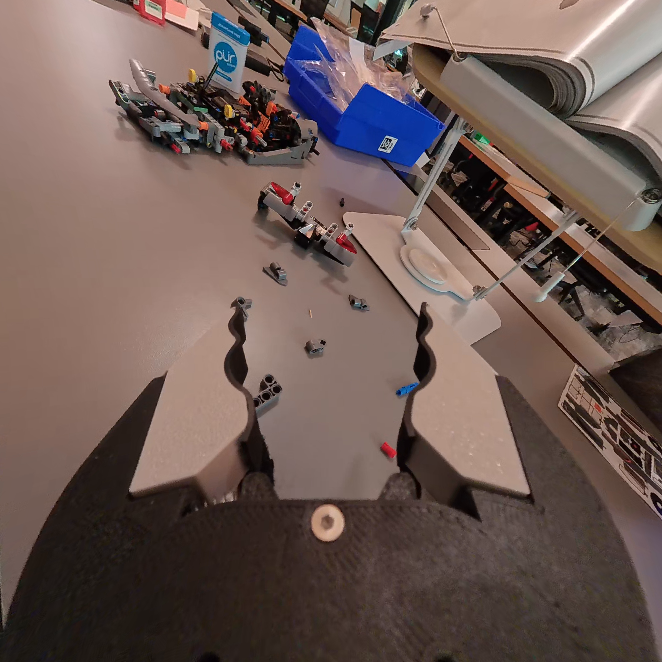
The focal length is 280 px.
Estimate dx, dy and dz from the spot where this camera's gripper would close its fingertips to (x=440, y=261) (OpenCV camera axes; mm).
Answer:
(161, -87, 256)

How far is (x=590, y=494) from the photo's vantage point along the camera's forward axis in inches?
2.28

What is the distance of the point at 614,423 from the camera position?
1.192 ft

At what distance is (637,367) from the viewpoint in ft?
1.418

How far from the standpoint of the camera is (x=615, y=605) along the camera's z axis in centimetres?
4.4

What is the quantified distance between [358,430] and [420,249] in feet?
0.979

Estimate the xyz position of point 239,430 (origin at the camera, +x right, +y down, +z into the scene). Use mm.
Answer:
(-23, 25, 70)

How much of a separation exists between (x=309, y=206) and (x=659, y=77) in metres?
0.270

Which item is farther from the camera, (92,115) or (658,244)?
(92,115)

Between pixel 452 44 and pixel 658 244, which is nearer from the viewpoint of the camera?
pixel 658 244

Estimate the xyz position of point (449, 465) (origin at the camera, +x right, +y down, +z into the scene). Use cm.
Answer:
(2.7, 3.0, 6.3)

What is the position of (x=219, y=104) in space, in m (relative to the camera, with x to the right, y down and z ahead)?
(-0.120, -0.244, 0.299)

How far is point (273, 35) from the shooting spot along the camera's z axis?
0.940 m

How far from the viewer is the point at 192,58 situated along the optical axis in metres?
0.460

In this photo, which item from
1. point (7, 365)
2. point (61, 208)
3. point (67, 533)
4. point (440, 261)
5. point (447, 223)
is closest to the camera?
point (67, 533)

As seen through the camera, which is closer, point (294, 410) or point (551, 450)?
point (551, 450)

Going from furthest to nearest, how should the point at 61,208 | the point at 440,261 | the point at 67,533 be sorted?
the point at 440,261
the point at 61,208
the point at 67,533

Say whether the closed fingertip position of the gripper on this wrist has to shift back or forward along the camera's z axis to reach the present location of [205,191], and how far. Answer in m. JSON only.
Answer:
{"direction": "forward", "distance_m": 0.114}

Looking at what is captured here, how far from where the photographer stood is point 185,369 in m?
0.089

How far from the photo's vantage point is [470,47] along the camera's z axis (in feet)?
0.772

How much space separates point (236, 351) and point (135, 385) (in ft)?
0.279

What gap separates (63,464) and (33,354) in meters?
0.057

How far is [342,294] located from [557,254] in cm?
449.6

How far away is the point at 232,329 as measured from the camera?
110 millimetres

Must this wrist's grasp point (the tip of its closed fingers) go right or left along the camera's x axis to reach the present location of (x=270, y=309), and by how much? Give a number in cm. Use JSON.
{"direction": "left", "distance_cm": 4.8}

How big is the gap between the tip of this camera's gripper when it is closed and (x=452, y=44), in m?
0.274

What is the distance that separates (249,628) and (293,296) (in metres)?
0.211
